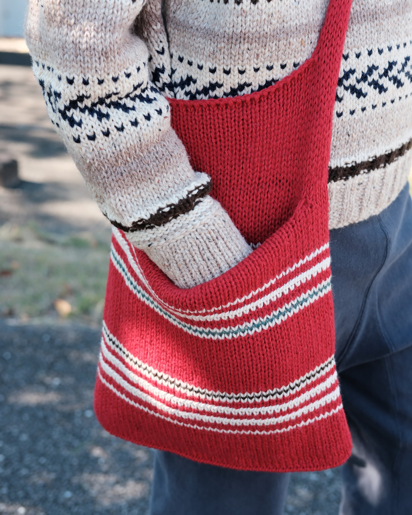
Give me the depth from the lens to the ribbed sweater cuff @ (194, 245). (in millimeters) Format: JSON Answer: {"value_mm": 864}
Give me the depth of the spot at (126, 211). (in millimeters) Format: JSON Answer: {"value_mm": 856}
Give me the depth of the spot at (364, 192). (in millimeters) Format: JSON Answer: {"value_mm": 928}
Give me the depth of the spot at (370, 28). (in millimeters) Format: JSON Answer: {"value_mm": 871}
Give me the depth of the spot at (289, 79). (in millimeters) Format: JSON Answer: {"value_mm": 858}
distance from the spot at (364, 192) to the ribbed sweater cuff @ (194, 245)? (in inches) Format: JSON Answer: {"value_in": 8.0}
